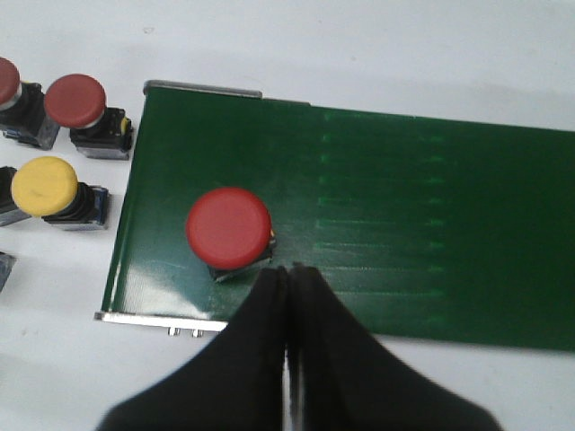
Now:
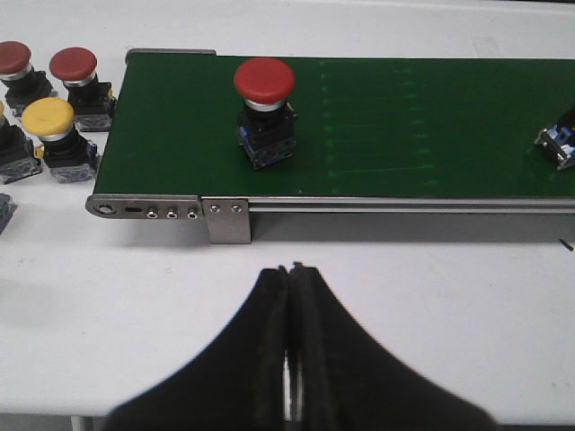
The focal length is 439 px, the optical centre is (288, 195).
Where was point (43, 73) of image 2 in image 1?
[38, 86]
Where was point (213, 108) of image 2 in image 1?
[253, 185]
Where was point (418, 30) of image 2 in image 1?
[516, 32]
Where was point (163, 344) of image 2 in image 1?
out of view
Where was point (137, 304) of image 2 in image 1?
hidden
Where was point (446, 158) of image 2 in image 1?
[539, 291]
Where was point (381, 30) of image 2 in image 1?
[469, 28]
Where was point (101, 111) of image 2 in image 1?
[112, 146]
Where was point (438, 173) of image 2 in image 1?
[527, 314]
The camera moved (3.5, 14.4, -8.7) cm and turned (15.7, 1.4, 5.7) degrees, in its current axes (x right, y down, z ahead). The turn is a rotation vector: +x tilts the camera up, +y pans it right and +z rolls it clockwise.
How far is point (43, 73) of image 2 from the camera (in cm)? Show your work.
In image 1: (38, 86)
Lens distortion: small
Without the rotation = (38, 86) rotated by (-15.7, -1.4, -5.7) degrees = (26, 233)
Disparity in y = 233 - 73 = 160 px
Pixels from centre = 233 - 195 = 38 px
Depth = (focal length × move down - pixels from centre × move ahead) / disparity = (439 × 14.4 - 38 × (-8.7)) / 160 = (6321.6 - (-330.6)) / 160 = 6652.2 / 160 = 41.6 cm
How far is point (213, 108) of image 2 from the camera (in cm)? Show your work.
In image 1: (253, 185)
Lens distortion: small
Without the rotation = (253, 185) rotated by (-15.7, -1.4, -5.7) degrees = (246, 312)
Disparity in y = 312 - 108 = 204 px
Pixels from centre = 312 - 195 = 117 px
Depth = (focal length × move down - pixels from centre × move ahead) / disparity = (439 × 14.4 - 117 × (-8.7)) / 204 = (6321.6 - (-1017.9)) / 204 = 7339.5 / 204 = 36.0 cm
